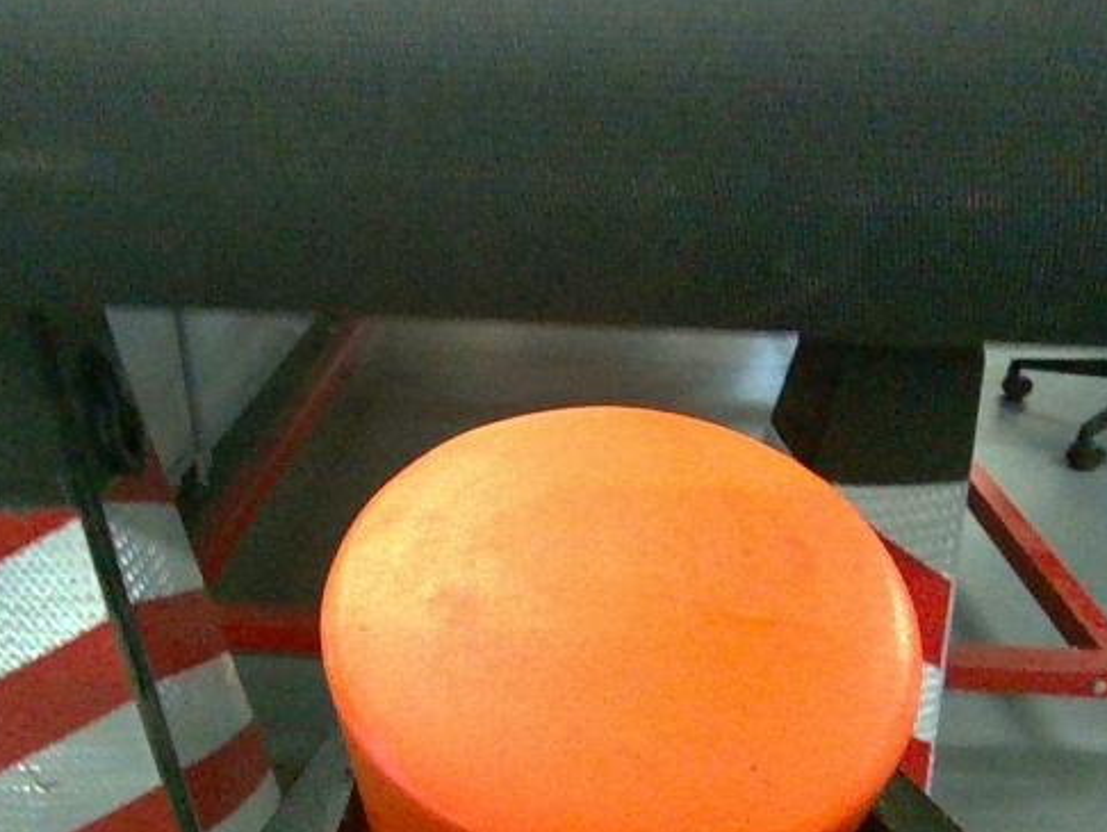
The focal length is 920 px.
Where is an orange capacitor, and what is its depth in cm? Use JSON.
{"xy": [622, 646], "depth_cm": 6.6}
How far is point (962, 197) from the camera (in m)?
0.220
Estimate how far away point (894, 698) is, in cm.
6.7
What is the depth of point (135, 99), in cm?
20.4
